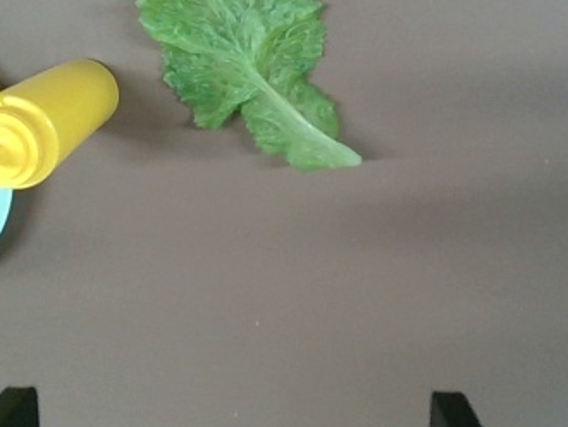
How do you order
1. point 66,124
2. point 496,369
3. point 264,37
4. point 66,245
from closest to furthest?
point 66,124, point 264,37, point 66,245, point 496,369

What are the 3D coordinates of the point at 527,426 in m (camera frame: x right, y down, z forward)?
(0.196, 0.171, 0.548)

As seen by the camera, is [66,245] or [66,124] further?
[66,245]

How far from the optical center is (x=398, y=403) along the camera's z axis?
0.539 meters

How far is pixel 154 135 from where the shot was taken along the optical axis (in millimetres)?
463

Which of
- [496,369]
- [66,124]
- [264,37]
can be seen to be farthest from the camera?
[496,369]

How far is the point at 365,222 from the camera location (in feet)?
1.595

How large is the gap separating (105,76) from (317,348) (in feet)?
0.841

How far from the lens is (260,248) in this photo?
49.3 centimetres

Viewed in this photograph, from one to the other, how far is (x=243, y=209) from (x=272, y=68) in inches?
4.18

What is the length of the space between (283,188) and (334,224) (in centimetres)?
4.6

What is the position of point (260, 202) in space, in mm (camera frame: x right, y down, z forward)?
(-17, -9, 480)

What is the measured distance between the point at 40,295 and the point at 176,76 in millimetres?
198

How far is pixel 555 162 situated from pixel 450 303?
0.426 feet

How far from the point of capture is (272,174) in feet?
1.554

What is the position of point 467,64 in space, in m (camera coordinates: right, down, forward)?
(0.125, -0.102, 0.447)

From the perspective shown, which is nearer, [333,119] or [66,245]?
[333,119]

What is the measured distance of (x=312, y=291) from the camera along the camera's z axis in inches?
19.88

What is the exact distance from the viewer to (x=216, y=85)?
44.3 centimetres

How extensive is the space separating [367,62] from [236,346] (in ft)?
0.775

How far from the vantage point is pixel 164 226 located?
48.6cm

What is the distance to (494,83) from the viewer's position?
45.2 cm
